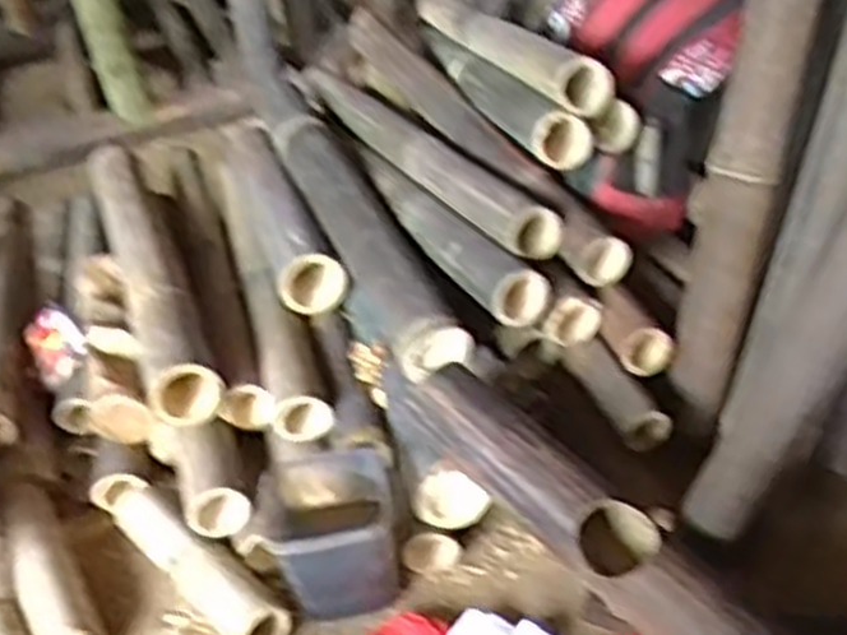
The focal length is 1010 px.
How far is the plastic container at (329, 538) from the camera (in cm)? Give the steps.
Endpoints: (329, 451), (329, 619)
Physical size: about 15.9 cm
Apparent size = 619 - 451 = 168 px
Depth = focal length * physical size / apparent size = 1010 * 15.9 / 168 = 95.6 cm
